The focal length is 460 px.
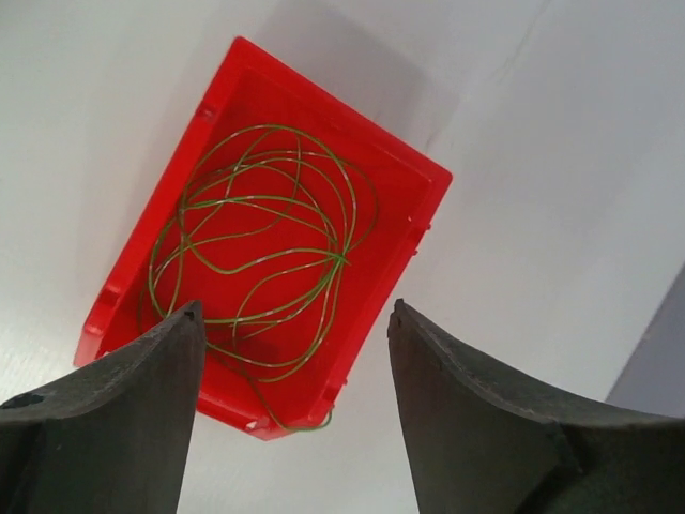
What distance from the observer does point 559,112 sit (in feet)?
1.07

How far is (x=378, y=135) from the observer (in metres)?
0.21

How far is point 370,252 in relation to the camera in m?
0.25

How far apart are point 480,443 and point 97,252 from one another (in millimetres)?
237

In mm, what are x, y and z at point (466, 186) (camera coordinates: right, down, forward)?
(81, -47, 315)

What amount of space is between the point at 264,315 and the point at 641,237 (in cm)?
29.2

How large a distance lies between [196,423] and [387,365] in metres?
0.13

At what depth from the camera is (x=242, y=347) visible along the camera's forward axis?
281 millimetres

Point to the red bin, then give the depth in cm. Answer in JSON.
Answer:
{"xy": [337, 106], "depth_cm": 20.3}

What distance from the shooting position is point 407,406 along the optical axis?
0.411 ft

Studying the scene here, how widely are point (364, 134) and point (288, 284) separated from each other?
0.367 ft

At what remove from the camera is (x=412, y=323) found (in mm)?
122

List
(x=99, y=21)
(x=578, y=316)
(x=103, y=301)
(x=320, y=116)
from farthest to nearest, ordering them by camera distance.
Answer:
1. (x=578, y=316)
2. (x=99, y=21)
3. (x=320, y=116)
4. (x=103, y=301)

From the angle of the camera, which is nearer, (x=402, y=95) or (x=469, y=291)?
(x=402, y=95)

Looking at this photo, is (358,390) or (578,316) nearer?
(358,390)

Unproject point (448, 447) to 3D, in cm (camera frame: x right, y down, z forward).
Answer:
(2.1, 3.7, 9.2)

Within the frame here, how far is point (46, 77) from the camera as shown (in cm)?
22.7

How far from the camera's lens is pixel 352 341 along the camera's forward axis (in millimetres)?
226
